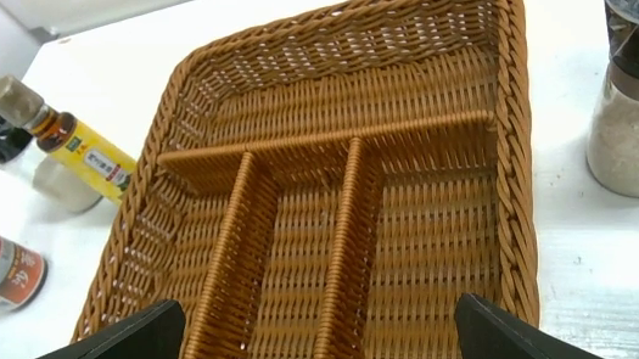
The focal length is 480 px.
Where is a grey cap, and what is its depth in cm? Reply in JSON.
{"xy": [9, 95], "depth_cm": 33.4}
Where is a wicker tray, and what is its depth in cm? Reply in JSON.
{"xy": [330, 185], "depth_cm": 36.1}
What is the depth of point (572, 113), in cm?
32.3
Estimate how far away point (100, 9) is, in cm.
69.1
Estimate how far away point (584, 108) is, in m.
0.32
